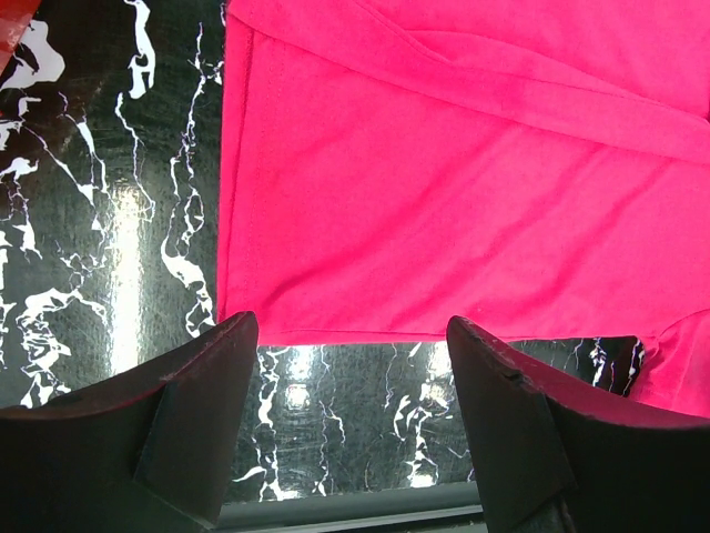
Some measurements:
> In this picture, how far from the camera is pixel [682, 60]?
Estimated at 13.4 inches.
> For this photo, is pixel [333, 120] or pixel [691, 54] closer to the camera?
Closer: pixel [333, 120]
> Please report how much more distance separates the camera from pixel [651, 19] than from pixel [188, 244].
Around 2.1 inches, I think.
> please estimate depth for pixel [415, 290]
12.4 inches from the camera.
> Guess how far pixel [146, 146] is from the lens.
Its depth is about 10.0 inches.
